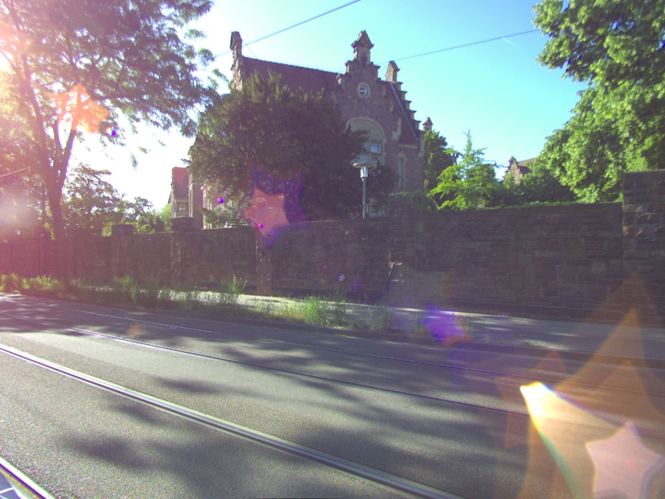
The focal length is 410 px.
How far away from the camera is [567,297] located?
8.71 meters

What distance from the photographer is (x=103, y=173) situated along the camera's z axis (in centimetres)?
4293

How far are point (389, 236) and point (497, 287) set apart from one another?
9.39 ft

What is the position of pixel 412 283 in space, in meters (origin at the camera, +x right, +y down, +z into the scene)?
(1.96, 0.82, 10.45)

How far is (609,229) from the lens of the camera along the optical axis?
8345 mm

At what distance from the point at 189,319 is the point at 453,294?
6.35m

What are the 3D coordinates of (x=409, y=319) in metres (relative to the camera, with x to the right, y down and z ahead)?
(1.59, 1.42, 8.79)

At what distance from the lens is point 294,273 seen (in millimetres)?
12698

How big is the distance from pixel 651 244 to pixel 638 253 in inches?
9.3

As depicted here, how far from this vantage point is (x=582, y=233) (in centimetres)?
857

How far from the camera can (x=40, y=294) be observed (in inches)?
598

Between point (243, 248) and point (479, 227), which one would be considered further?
point (243, 248)

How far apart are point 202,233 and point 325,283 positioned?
5852 millimetres

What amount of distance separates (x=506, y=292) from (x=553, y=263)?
3.48 feet

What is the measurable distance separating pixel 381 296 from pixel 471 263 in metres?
2.39

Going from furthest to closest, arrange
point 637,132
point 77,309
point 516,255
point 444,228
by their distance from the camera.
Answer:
point 637,132 > point 77,309 > point 444,228 > point 516,255

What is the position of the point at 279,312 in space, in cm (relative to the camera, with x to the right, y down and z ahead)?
(-122, 139, 934)

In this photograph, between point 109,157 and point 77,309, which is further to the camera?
point 109,157

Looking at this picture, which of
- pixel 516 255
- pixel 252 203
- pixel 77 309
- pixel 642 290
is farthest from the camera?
pixel 252 203

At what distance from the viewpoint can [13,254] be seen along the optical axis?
26.4 metres

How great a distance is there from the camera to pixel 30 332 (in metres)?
8.05

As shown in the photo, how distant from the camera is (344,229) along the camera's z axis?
38.3ft

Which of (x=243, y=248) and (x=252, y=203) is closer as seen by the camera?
(x=243, y=248)
